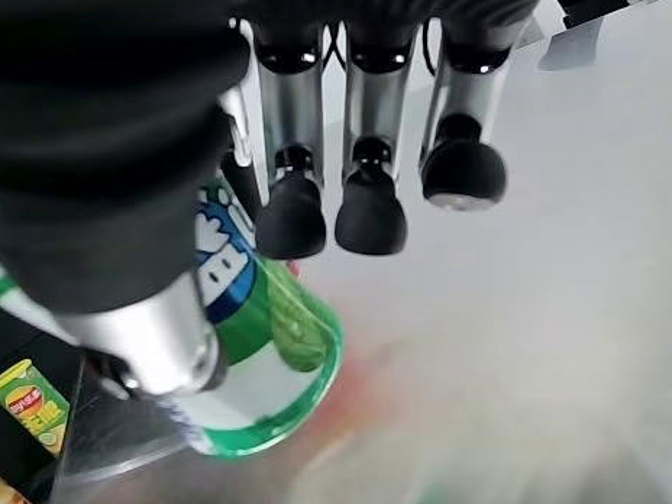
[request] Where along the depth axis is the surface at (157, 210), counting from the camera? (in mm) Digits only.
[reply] 64
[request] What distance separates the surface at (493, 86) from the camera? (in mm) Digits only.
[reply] 116
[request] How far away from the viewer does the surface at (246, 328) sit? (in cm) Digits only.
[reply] 14.8
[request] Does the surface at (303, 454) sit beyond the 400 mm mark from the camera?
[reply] No
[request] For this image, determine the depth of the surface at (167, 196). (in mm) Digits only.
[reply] 63
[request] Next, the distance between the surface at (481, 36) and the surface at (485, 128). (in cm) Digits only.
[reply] 3.1
